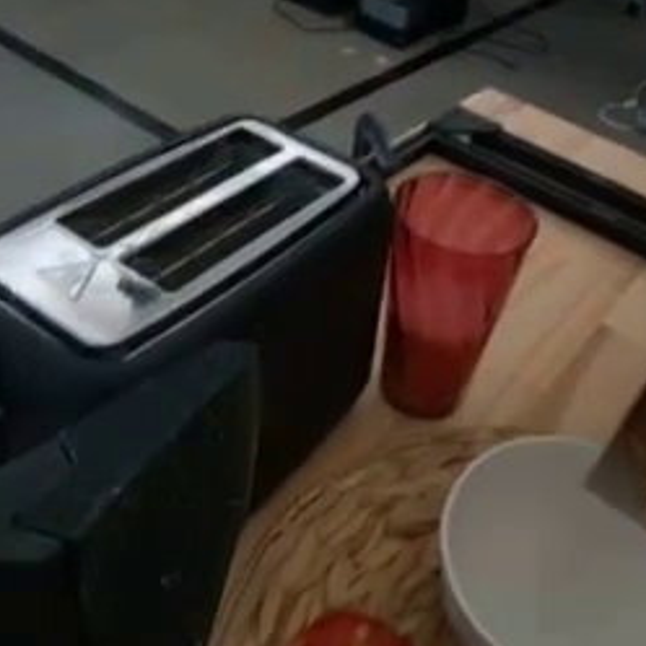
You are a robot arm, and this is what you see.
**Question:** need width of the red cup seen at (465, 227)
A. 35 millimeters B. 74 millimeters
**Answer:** B

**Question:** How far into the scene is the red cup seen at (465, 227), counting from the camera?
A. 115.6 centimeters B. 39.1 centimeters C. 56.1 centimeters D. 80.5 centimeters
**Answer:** C

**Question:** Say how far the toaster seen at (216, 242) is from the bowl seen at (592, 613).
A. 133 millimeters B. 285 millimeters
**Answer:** B

